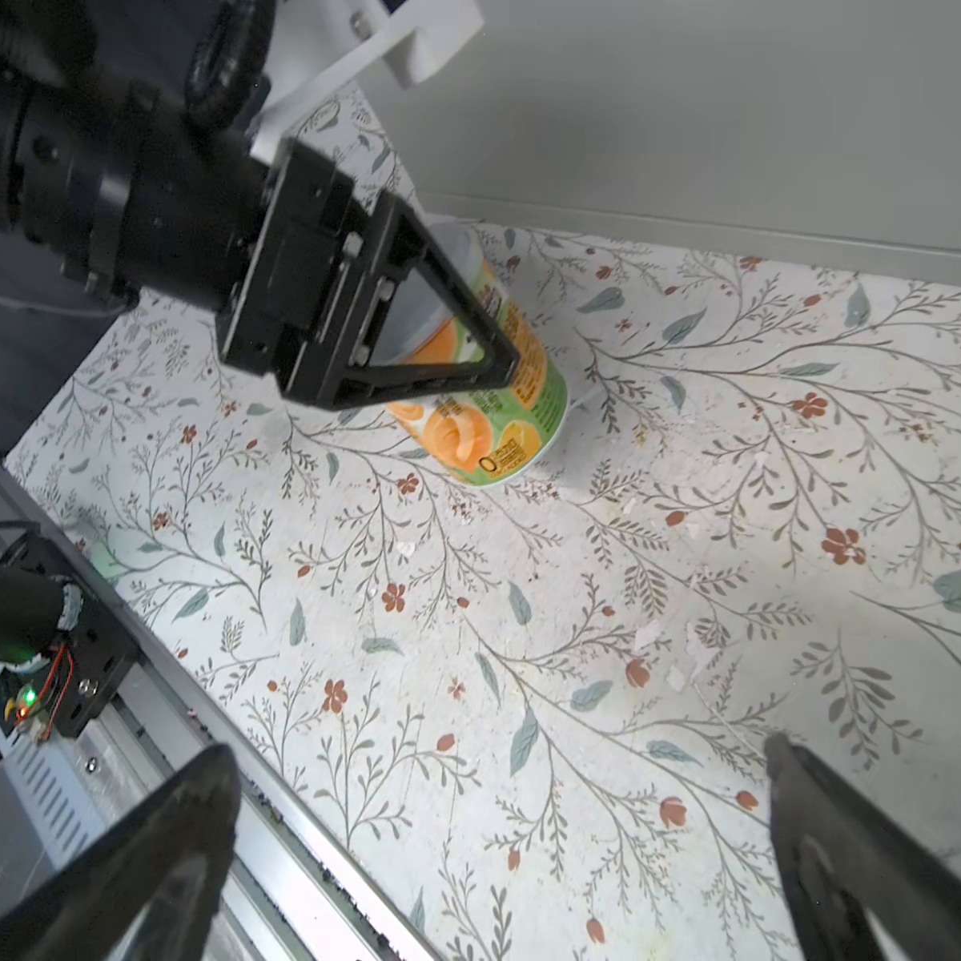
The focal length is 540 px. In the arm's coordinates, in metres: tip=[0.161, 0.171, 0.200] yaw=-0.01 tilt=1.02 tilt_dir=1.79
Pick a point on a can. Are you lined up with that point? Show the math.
Can: at (484, 432)
Where the gripper would land if it went straight down: (643, 783)
Error right in the picture ≈ -0.039 m
Error up in the picture ≈ 0.128 m
Picture right, in the arm's axes = (cos(yaw), sin(yaw)) = (cos(-0.01), sin(-0.01)) = (1.000, -0.010)
Picture up, in the arm's axes = (-sin(yaw), cos(yaw)) = (0.010, 1.000)
Move = error right × picture right + error up × picture up = -0.039 × (1.000, -0.010) + 0.128 × (0.010, 1.000) = (-0.038, 0.128) m
New position = tip + move = (0.161, 0.171) + (-0.038, 0.128) = (0.123, 0.299) m
Distance to move = √((-0.038)² + 0.128²) = 0.134 m
Lined up (within 0.02 m)? 0.134 ≥ 0.02, so no
